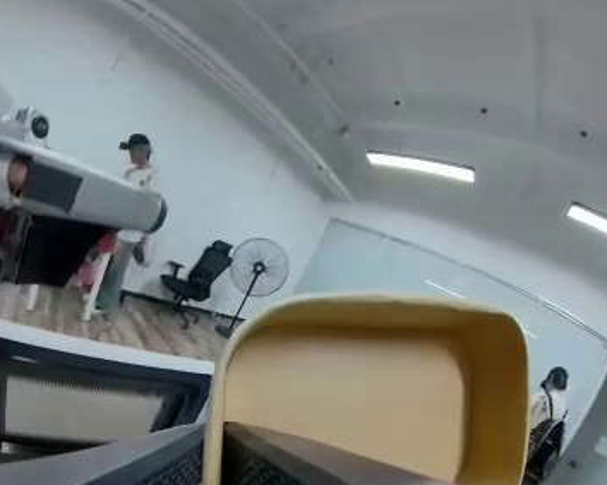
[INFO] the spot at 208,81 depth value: 2999 mm
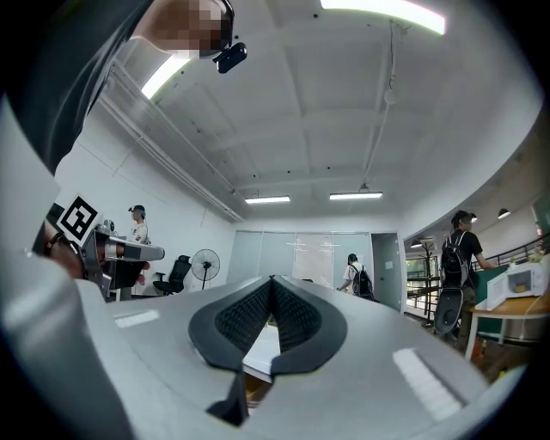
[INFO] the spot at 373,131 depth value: 1958 mm
